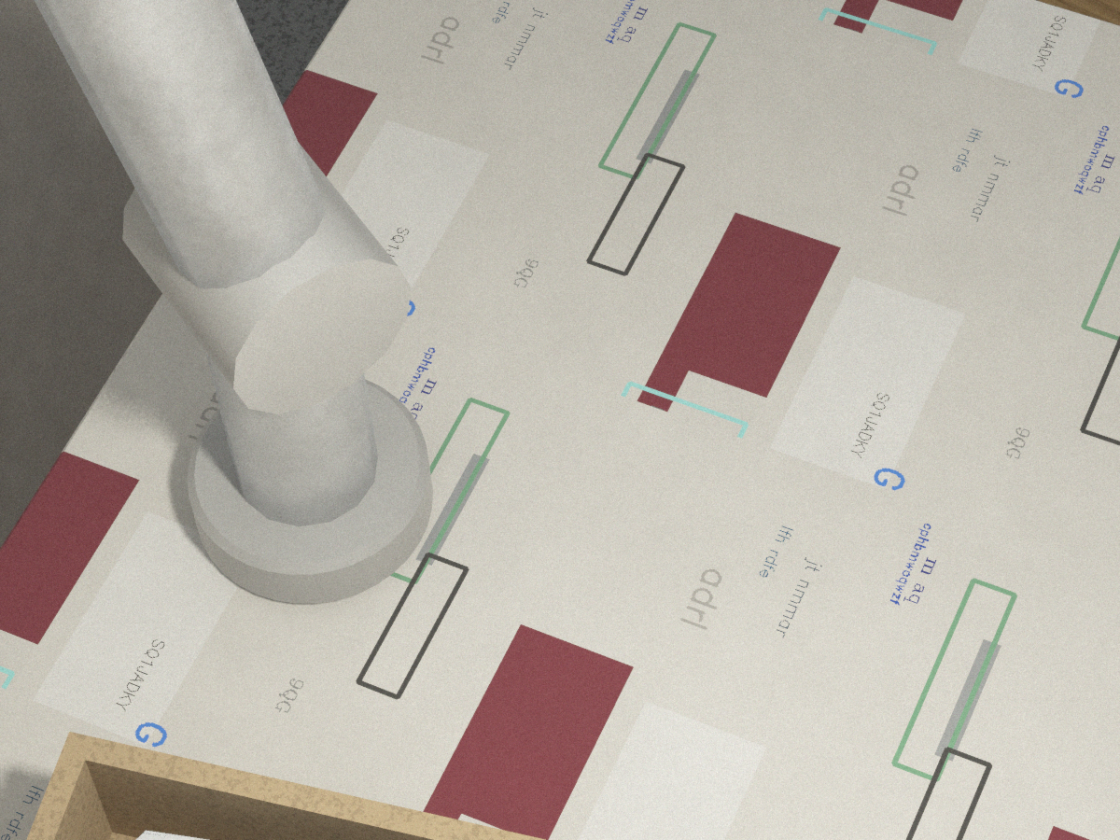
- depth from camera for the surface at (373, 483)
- 1.41 meters
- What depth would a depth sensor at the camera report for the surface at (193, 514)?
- 1.42 meters
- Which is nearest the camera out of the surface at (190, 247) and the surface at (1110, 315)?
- The surface at (190, 247)
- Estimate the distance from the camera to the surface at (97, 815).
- 1.32 meters
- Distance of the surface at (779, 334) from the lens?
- 1.49 meters
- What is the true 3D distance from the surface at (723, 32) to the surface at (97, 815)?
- 0.55 meters
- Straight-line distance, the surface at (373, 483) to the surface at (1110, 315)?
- 0.38 meters
